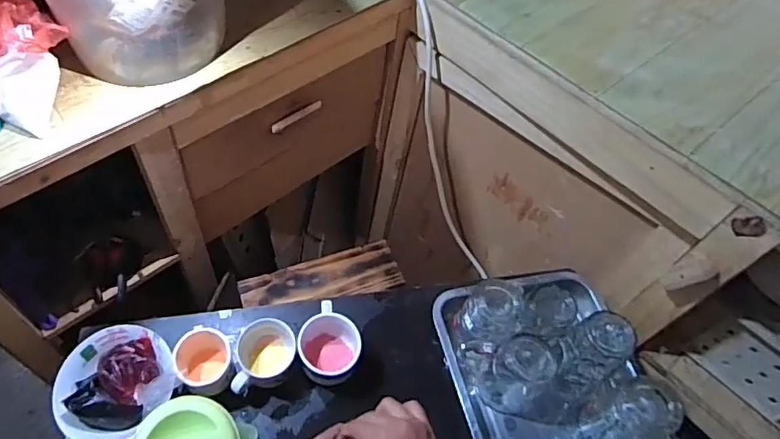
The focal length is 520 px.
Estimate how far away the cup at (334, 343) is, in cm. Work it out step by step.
Opposite edges: (353, 321), (307, 374)
Actual span ≈ 10.0 cm
Apparent span = √((353 − 307)² + (374 − 321)²) = 70 px
Depth = focal length × actual span ÷ apparent span = 520 × 10.0 ÷ 70 = 74.3 cm
